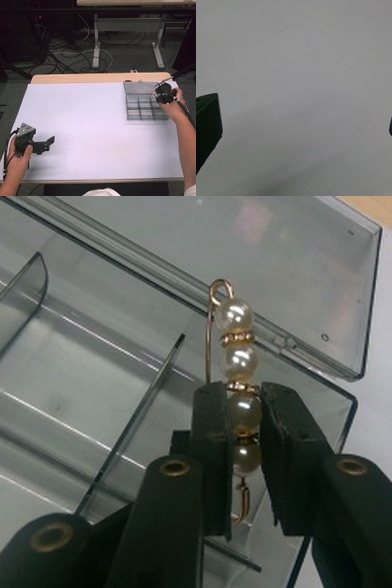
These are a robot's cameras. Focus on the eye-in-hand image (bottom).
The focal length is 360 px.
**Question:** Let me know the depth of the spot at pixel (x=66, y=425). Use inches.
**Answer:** 5.4 in

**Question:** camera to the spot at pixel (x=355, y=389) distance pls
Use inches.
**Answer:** 6.6 in

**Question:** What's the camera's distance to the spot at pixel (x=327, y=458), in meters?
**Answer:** 0.071 m

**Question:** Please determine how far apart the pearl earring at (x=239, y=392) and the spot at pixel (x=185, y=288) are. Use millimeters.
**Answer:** 40 mm

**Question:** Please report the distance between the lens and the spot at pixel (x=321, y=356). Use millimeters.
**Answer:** 118 mm

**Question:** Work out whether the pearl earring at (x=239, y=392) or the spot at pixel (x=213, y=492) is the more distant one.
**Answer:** the pearl earring at (x=239, y=392)

